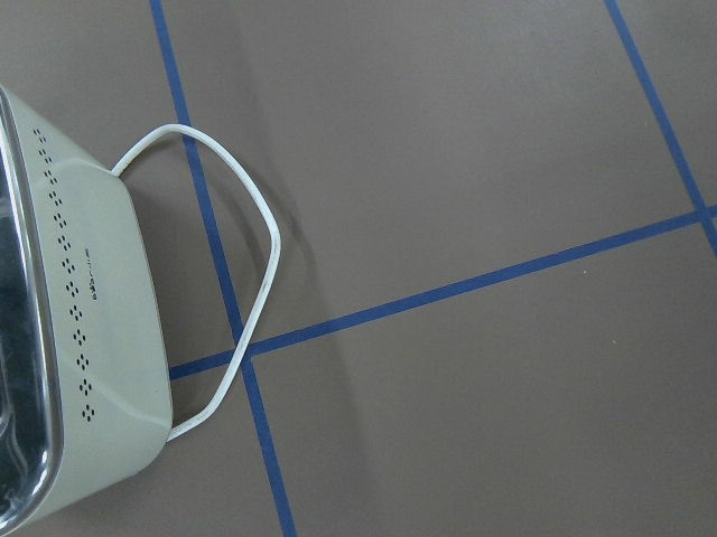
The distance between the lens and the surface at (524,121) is 45.4 cm.
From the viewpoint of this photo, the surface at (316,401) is 41.4 cm away.
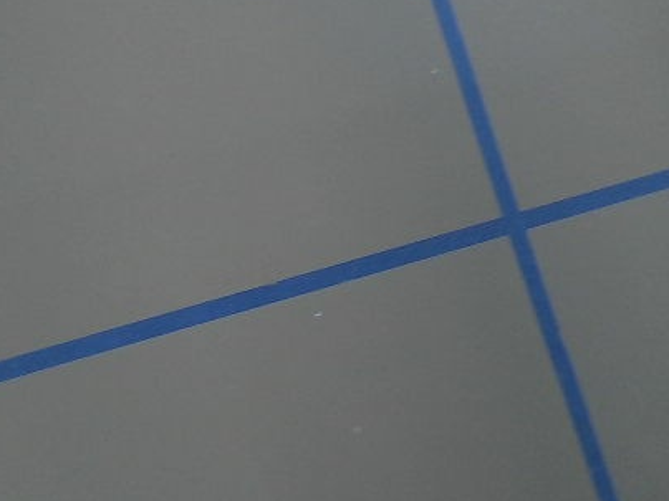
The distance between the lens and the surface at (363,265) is 39.9 cm.
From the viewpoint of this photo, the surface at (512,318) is 40.8 cm away.
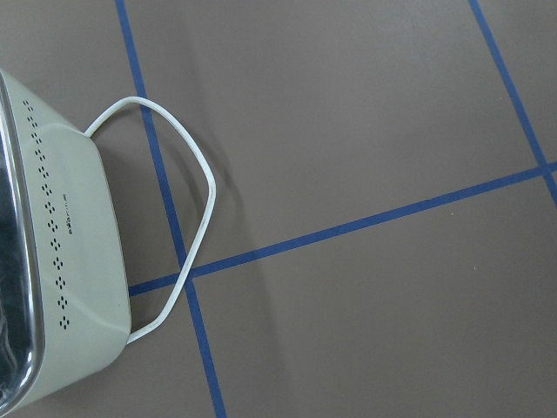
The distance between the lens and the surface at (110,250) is 37.4 cm.
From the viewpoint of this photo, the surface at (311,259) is 42.3 cm away.
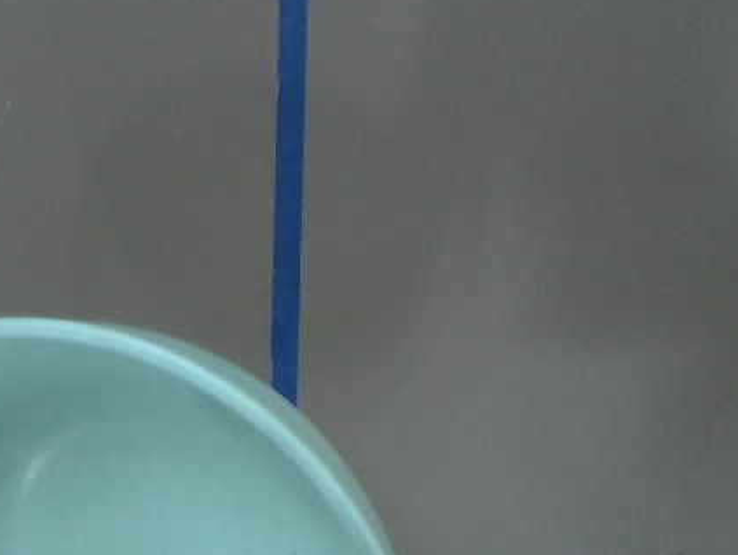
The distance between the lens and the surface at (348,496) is 17.0 cm.
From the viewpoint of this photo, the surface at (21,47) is 28.6 cm away.
